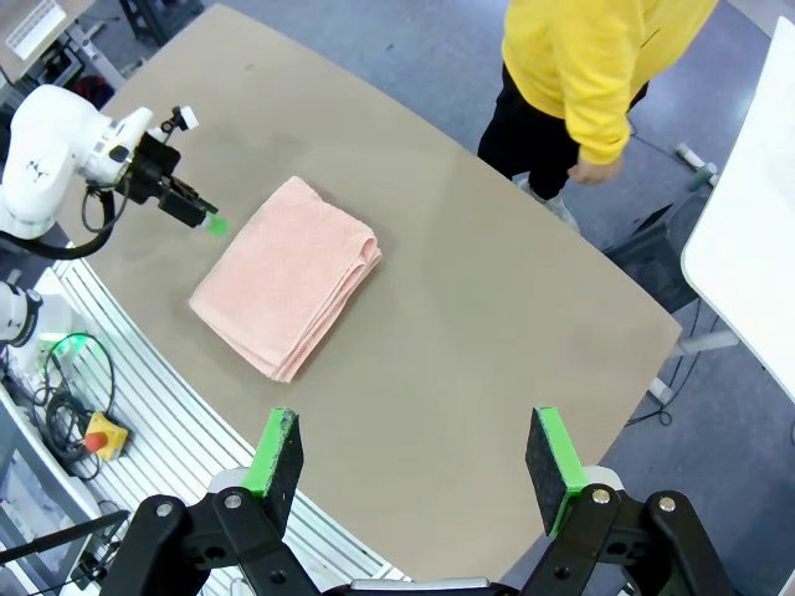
(1) Estimate the towel located at 280,286's real width, not how big it looks in the image. Give it in inches.
Solution: 7.8 in.
(2) What depth does the camera see the towel located at 280,286 at? Give it in inches.
Solution: 25.2 in.
